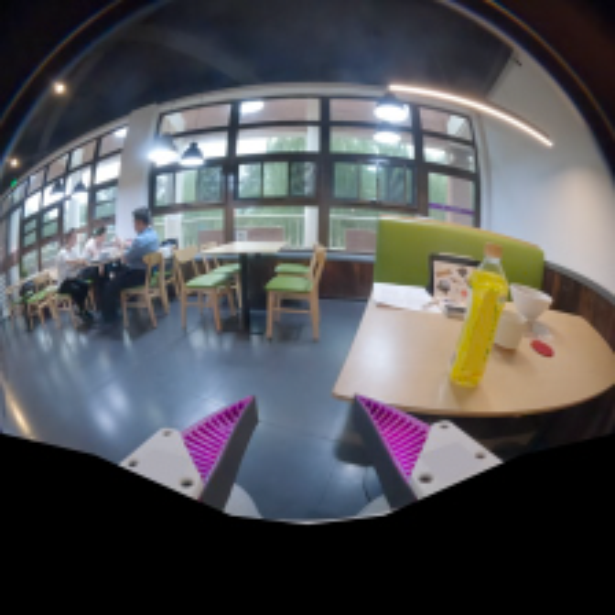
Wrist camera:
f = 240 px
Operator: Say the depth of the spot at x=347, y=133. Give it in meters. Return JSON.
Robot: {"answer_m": 2.656}
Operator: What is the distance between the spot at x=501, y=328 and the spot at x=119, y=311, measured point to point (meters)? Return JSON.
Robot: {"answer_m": 3.412}
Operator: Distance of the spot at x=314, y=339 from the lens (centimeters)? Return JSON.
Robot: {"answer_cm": 214.7}
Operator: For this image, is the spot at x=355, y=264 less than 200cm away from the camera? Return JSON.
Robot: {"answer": false}
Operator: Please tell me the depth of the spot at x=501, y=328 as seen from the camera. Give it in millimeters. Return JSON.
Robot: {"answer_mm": 405}
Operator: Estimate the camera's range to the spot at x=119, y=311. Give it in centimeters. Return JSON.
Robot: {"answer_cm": 231.5}
